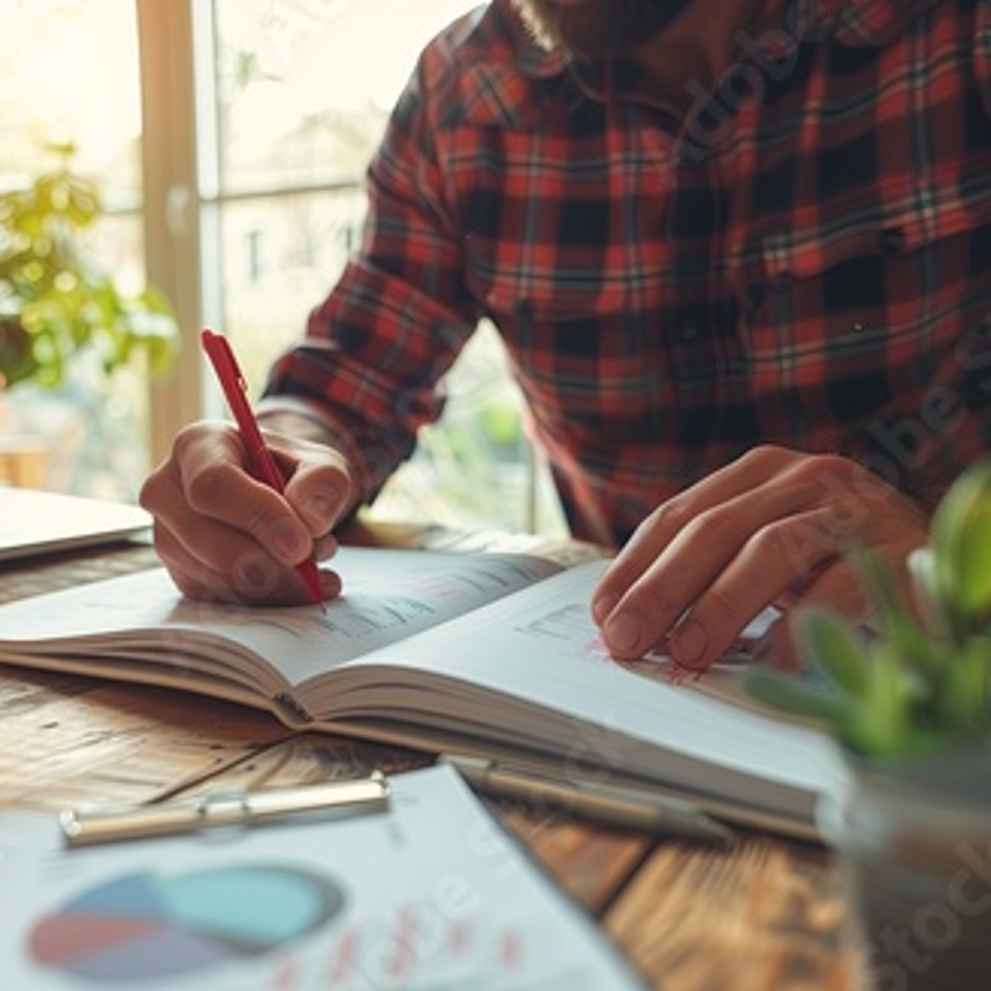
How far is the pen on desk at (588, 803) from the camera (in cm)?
38.4
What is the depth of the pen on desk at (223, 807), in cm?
36.5
